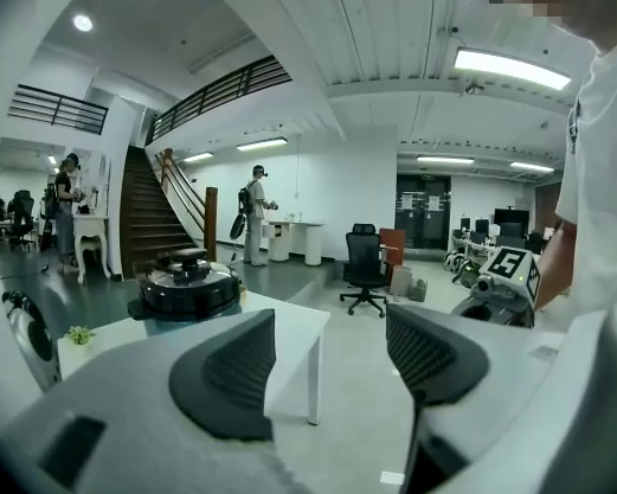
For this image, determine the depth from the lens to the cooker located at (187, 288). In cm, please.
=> 32.8
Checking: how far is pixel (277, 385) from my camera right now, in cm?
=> 38.7
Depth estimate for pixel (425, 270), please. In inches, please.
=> 146.6
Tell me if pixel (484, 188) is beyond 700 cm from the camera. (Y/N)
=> N
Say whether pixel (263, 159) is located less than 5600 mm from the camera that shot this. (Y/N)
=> Y
